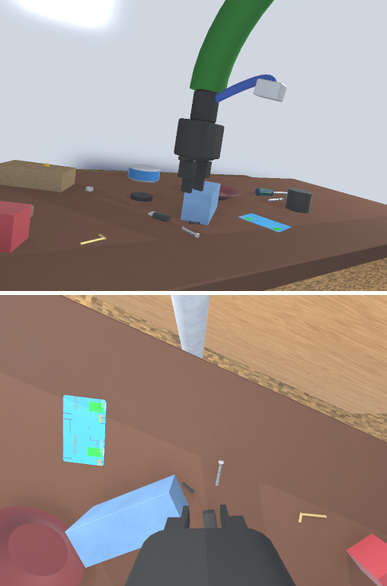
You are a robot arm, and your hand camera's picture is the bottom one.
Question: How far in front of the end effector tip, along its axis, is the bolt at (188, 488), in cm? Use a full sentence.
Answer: The bolt at (188, 488) lies ahead of the gripper tips, along the gripper axis, by 5.4 cm.

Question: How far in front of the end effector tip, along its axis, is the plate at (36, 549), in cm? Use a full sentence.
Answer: The plate at (36, 549) lies ahead of the gripper tips, along the gripper axis, by 4.8 cm.

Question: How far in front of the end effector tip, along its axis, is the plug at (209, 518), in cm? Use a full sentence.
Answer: The plug at (209, 518) lies ahead of the gripper tips, along the gripper axis, by 4.9 cm.

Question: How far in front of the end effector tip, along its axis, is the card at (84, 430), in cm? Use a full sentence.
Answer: The card at (84, 430) lies ahead of the gripper tips, along the gripper axis, by 5.5 cm.

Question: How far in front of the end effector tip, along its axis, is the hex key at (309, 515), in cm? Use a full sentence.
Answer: The hex key at (309, 515) lies ahead of the gripper tips, along the gripper axis, by 6.0 cm.

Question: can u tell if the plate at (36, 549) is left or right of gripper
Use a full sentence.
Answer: Aligning the TCP with the plate at (36, 549) requires a shift to the left.

